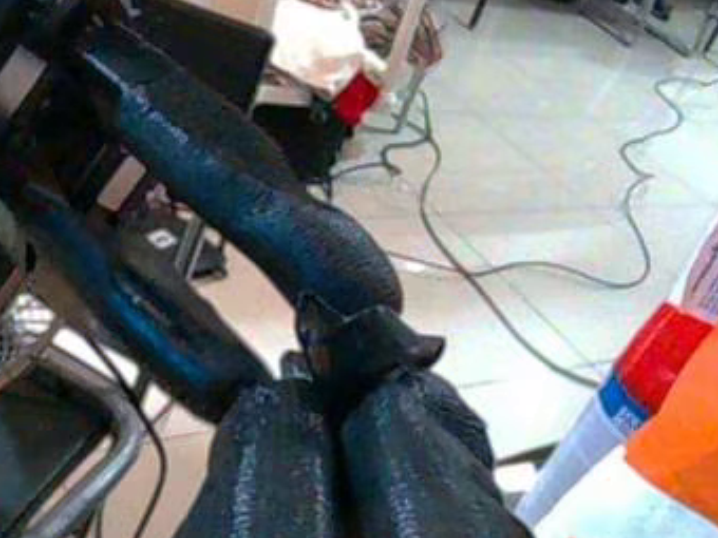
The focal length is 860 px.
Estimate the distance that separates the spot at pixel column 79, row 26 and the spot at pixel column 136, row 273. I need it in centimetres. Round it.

Roughly 5 centimetres.

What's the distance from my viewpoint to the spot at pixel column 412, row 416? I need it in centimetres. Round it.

About 8 centimetres from the camera.

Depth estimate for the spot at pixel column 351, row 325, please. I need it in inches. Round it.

Roughly 4 inches from the viewpoint.

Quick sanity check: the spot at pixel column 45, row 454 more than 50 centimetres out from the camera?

Yes.

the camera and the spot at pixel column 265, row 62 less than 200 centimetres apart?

Yes.

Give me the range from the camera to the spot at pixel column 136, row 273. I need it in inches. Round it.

Estimated at 5 inches.

